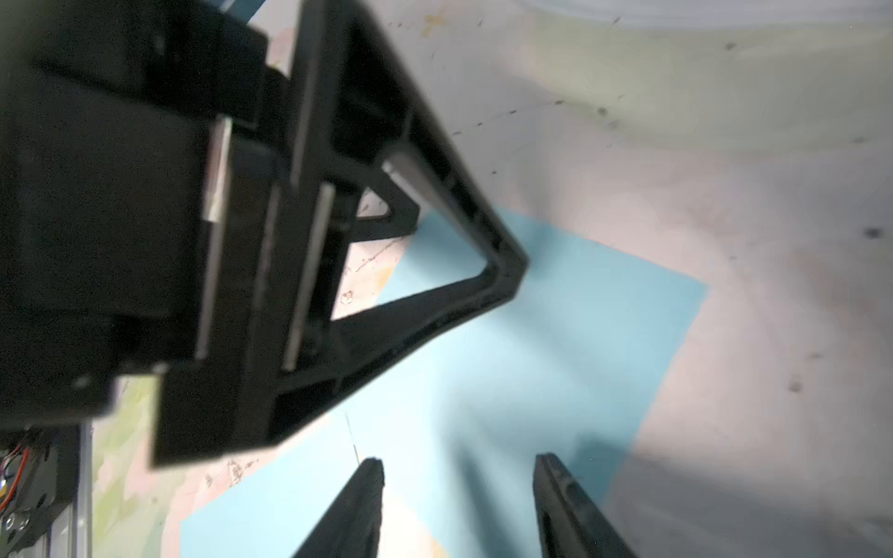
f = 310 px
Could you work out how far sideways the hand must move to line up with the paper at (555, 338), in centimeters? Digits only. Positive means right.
+3.8
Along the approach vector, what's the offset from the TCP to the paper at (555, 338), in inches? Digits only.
1.4
